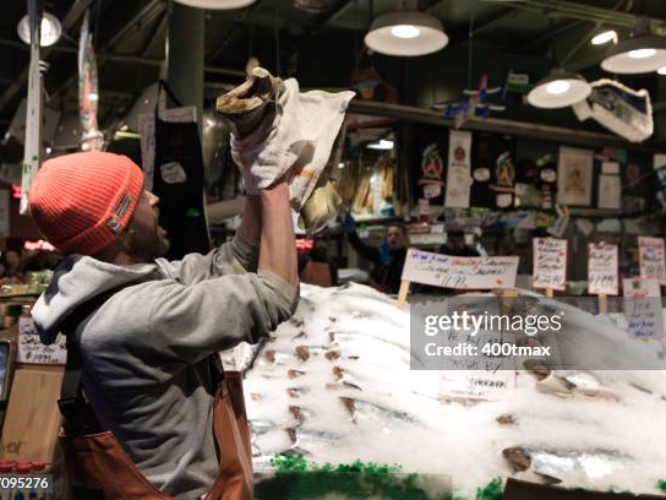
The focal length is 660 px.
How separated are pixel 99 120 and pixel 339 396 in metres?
9.42

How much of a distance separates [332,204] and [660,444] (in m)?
1.60

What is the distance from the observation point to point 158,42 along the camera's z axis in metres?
7.15

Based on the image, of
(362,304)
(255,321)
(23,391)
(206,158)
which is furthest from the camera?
(206,158)

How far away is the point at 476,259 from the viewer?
9.28ft

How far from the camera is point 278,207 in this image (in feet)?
4.30

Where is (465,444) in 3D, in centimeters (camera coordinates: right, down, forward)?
(47, 69, 233)

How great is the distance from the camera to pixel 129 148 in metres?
7.59

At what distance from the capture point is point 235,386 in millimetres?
1594

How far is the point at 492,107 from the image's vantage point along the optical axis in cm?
642

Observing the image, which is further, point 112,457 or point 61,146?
point 61,146

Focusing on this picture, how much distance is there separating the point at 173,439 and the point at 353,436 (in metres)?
1.14

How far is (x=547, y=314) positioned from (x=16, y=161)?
1243 centimetres

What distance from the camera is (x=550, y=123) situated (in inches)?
329

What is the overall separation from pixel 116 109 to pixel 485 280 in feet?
28.1

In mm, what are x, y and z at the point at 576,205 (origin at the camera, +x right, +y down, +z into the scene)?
(3019, -555, 8167)

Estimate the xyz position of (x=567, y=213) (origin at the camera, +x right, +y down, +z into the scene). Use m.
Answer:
(2.51, -0.39, 7.03)

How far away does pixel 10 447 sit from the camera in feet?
7.89

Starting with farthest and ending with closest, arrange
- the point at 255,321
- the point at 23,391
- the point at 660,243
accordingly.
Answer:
the point at 660,243, the point at 23,391, the point at 255,321

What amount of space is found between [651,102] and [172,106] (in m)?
6.96

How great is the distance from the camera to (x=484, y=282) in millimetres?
2797

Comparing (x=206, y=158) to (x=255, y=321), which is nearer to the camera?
(x=255, y=321)

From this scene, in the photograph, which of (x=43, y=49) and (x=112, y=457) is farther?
(x=43, y=49)
